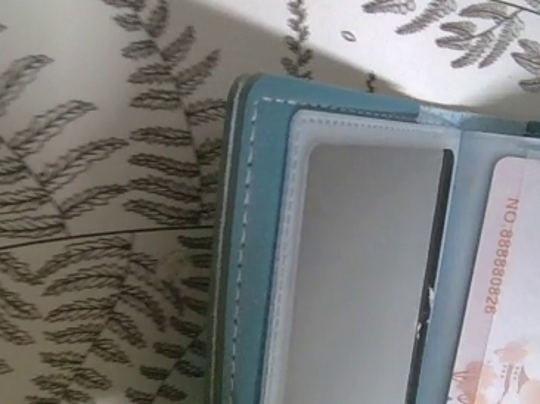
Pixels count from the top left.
The surface at (89, 384) sits 9.9 centimetres from the camera.
The actual distance between the surface at (394, 304) and the surface at (89, 384) is close to 5.9 centimetres.
The distance from the camera to the surface at (49, 75) is 8.7 centimetres.
The direct distance between the surface at (216, 124) and the surface at (405, 142) works out to 3.4 centimetres.
The surface at (49, 75) lies at a distance from the surface at (317, 24) of about 5.3 centimetres.
The range from the camera to the surface at (104, 224) is 9.6 centimetres.
The camera sees the surface at (317, 24) at a depth of 11.4 centimetres.
The camera is separated from the surface at (216, 124) by 10.6 centimetres.
